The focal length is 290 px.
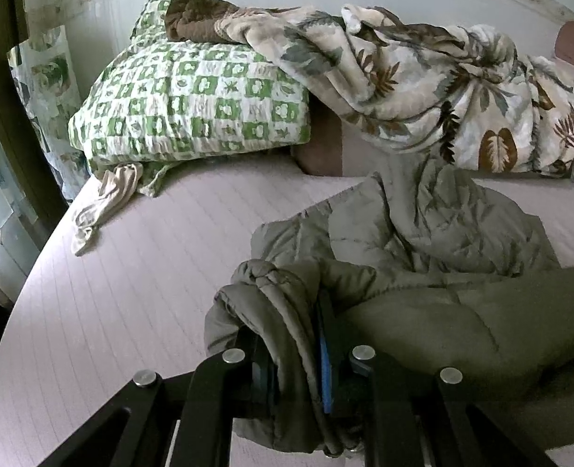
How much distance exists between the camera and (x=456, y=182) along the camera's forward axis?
1.012 feet

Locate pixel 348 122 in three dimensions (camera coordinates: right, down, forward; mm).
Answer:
(114, -208, 503)

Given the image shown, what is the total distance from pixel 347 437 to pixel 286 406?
0.087 ft

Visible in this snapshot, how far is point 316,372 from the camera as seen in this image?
8.7cm

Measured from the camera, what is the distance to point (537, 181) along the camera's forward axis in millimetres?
552

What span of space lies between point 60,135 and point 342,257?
849 mm

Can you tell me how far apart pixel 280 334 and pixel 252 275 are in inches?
1.22

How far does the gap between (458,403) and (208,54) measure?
58.5cm

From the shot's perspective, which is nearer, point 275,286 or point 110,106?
point 275,286

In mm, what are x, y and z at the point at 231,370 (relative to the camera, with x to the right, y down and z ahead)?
(-16, 39, 74)

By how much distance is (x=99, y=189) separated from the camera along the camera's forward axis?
0.509 meters

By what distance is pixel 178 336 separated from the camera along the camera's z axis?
325mm

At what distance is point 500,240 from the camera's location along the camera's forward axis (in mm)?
272

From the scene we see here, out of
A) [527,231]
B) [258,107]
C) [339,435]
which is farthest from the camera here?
[258,107]

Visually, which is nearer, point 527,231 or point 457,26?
point 527,231

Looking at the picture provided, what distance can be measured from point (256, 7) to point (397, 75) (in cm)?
41.8

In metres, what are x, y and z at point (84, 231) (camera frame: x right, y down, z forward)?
(-0.387, -0.001, 0.451)

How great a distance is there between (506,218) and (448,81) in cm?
36.5

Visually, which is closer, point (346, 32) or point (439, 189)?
point (439, 189)

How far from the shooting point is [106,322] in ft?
1.094

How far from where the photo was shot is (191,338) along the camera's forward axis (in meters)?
0.323

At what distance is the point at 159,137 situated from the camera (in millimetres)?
473

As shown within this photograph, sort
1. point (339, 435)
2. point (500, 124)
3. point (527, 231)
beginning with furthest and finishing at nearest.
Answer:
point (500, 124)
point (527, 231)
point (339, 435)
